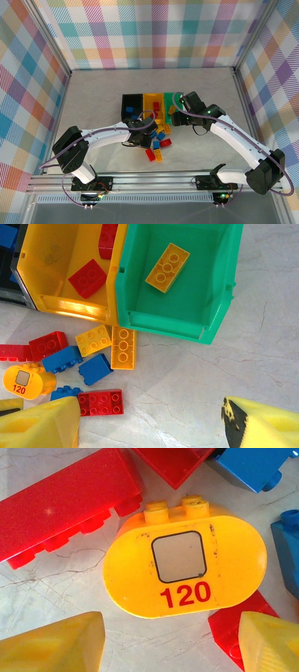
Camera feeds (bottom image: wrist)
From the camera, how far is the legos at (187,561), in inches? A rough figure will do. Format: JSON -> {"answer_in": 4}
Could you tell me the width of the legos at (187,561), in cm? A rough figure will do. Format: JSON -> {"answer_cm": 4}
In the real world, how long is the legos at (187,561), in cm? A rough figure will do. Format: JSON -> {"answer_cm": 6}
